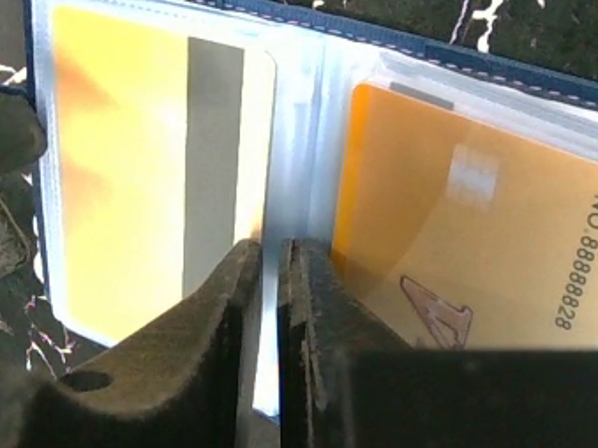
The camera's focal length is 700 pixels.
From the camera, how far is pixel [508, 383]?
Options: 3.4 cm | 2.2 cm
3.4 cm
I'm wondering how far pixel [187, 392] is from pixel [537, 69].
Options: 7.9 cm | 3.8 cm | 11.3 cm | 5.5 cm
7.9 cm
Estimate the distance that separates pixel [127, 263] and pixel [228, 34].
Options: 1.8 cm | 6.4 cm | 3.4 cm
6.4 cm
